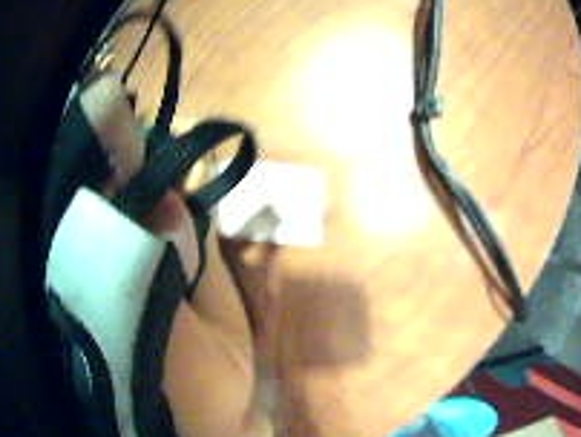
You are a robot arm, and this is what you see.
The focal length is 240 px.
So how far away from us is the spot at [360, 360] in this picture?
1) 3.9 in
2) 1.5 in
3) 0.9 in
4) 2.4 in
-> 1
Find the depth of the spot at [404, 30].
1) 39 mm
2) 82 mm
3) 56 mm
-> 2
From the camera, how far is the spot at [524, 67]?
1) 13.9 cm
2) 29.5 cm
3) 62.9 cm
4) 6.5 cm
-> 4
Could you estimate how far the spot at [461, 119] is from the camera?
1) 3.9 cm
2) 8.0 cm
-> 2
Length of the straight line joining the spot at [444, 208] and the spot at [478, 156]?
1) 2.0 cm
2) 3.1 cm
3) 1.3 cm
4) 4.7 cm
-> 2
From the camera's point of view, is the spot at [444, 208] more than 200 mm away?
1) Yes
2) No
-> 2
